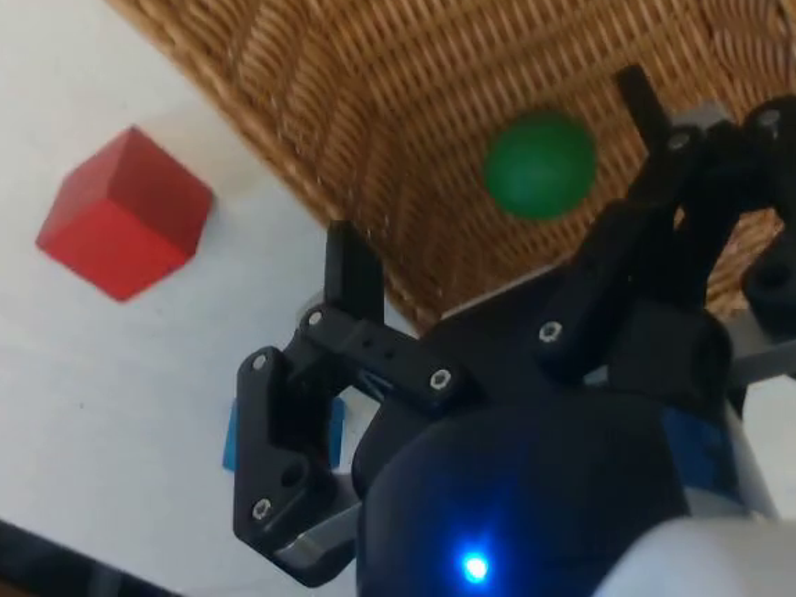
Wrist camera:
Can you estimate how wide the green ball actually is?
4.2 cm.
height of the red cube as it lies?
5.0 cm.
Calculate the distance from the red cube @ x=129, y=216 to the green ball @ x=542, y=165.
17.0 cm.
